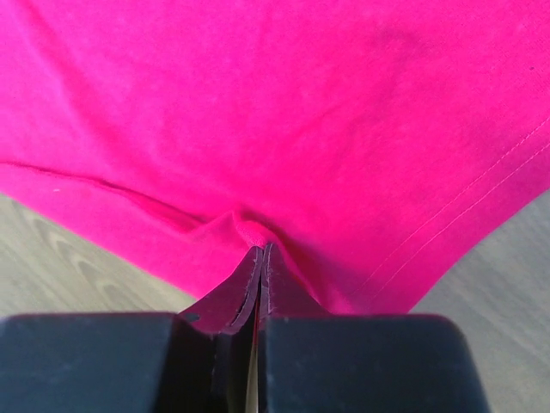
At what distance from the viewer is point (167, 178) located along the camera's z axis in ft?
0.60

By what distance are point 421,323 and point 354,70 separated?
0.424 feet

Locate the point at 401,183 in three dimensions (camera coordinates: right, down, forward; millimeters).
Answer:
(55, -11, 150)

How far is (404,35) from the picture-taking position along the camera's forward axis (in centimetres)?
13.2

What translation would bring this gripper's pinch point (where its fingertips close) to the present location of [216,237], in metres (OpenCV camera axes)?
(-0.028, -0.004, 0.035)

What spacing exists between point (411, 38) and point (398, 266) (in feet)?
0.32

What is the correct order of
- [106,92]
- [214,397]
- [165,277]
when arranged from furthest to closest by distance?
[165,277] > [106,92] > [214,397]

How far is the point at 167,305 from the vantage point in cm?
21.6

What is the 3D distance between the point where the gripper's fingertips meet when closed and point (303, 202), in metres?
0.03

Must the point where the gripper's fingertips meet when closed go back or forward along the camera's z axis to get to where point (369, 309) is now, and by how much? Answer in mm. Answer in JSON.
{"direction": "forward", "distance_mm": 21}

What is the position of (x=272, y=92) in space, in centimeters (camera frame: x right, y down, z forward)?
(-0.2, -5.3, 15.3)

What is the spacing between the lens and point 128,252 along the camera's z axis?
20.5cm

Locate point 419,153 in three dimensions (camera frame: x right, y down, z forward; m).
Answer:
(0.061, -0.024, 0.144)

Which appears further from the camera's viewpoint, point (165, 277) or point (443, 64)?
point (165, 277)

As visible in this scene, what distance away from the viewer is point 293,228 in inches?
6.74

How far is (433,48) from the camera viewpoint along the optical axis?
5.12 inches

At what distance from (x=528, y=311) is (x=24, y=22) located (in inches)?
11.41

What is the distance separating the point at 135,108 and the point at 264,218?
0.291ft

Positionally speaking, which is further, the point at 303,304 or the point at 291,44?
the point at 291,44

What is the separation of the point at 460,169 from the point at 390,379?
0.13 m

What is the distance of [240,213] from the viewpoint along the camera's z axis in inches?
6.98

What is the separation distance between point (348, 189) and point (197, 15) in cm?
10.5

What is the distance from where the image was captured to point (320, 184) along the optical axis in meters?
0.16

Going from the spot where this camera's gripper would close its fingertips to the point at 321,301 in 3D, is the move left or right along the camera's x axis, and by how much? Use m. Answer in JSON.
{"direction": "right", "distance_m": 0.029}

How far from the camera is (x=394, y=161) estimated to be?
14.8 cm

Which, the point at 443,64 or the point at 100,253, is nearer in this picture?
the point at 443,64

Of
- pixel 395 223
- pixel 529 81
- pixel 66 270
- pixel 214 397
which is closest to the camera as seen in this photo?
pixel 214 397
